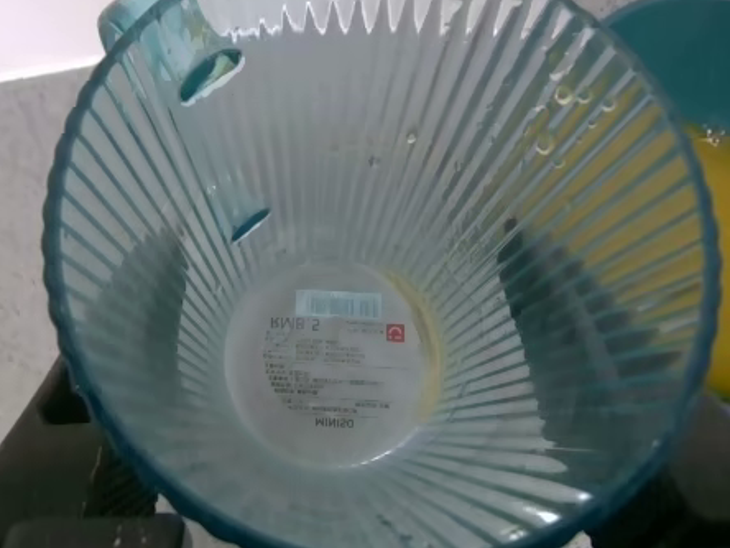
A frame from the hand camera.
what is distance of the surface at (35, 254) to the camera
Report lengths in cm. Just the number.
36.0
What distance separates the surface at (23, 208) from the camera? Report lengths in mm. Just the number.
372
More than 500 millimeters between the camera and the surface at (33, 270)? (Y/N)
N
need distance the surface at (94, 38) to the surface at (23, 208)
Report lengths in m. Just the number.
0.143
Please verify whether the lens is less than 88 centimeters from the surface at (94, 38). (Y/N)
Y
